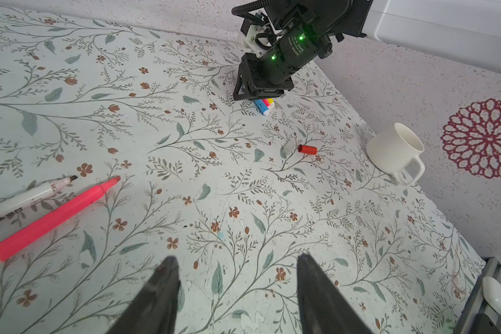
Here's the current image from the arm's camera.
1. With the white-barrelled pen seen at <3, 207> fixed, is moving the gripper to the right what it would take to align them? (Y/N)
N.
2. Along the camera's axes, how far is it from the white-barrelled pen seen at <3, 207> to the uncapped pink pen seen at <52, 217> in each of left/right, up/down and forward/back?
36 millimeters to the right, then 13 millimeters down, then 14 millimeters forward.
